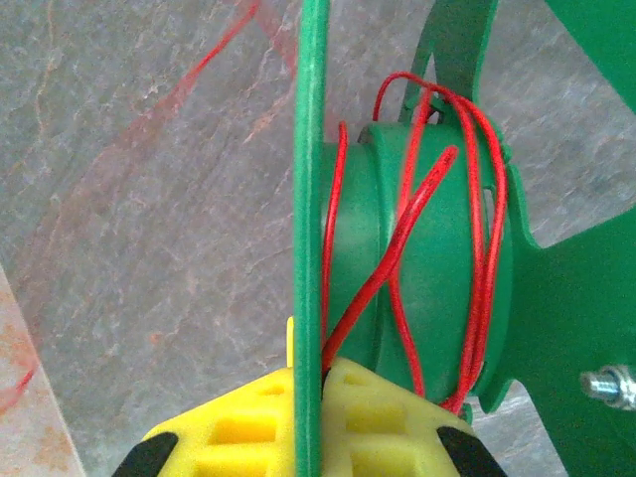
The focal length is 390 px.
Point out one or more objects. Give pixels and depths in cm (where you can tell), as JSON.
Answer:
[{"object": "thin red cables", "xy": [393, 260]}, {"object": "green reel", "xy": [437, 248], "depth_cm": 11.7}]

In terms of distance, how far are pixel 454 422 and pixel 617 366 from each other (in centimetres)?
3.6

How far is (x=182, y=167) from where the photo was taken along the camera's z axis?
0.371 m

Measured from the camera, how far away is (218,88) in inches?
13.93

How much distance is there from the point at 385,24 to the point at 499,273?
254 mm

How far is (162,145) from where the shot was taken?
1.240 ft

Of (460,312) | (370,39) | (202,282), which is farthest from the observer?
(202,282)

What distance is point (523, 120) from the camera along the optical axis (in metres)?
0.272

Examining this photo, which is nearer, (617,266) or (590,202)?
(617,266)

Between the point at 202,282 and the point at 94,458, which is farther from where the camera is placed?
the point at 94,458

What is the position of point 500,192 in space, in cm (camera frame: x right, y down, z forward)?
(5.8, -1.5, 12.0)

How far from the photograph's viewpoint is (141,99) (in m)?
0.384

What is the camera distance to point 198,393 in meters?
0.380

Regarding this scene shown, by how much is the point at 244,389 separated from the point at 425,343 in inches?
2.46

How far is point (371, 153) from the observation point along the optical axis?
13.0cm

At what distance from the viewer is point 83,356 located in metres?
0.430

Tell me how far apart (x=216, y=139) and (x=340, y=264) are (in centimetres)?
27.7

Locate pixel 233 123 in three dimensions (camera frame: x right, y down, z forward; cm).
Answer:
(-7.2, -10.4, 35.0)
